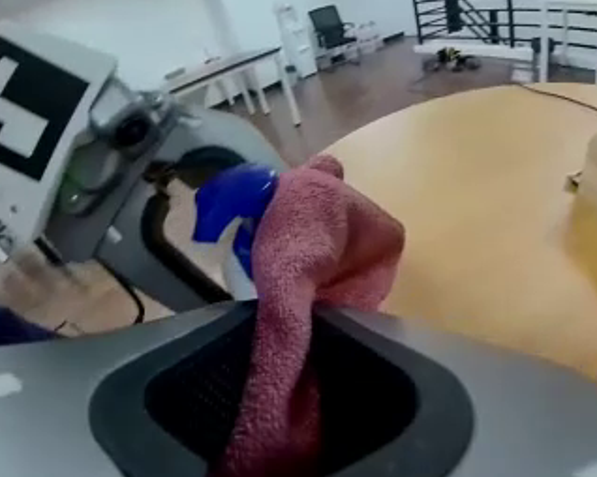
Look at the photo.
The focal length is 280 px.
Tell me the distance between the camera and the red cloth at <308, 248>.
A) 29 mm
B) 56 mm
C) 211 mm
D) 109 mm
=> D)
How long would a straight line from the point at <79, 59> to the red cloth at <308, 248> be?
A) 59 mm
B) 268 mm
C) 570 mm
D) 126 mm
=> D)
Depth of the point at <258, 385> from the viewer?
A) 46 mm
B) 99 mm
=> B)
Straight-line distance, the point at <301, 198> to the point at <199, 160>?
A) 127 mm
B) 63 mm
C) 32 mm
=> B)
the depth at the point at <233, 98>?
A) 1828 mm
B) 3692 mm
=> B)
